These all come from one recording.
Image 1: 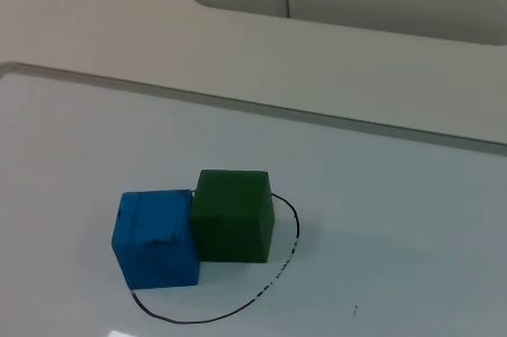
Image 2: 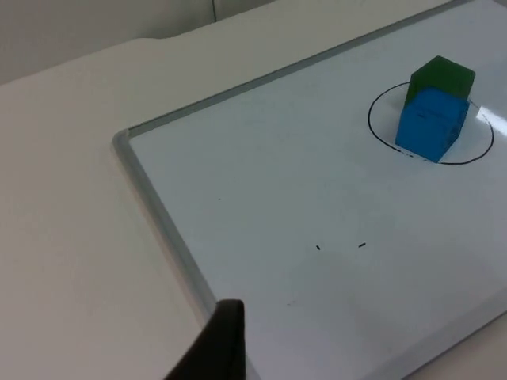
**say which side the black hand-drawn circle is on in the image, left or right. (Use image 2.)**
right

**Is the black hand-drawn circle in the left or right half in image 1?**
left

